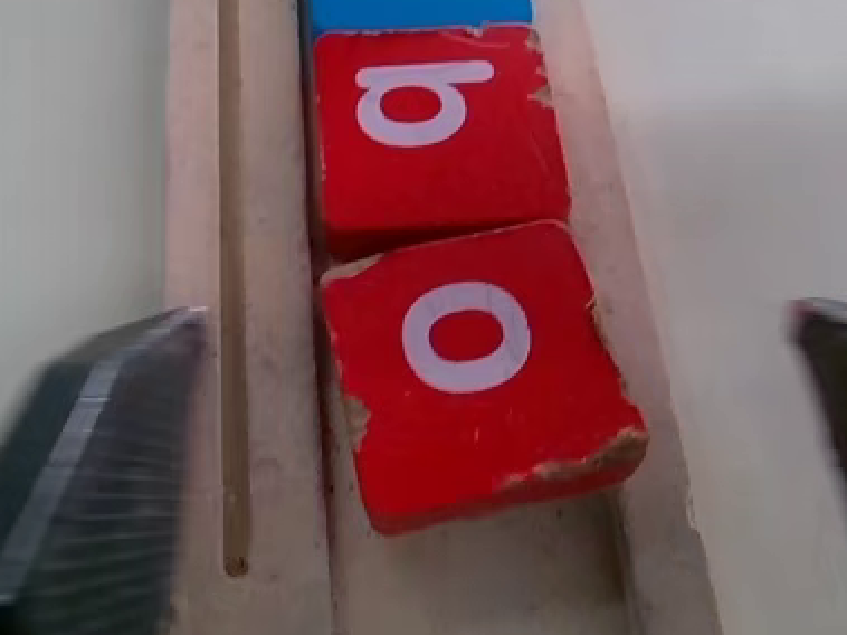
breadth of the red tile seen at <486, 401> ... 28 millimeters.
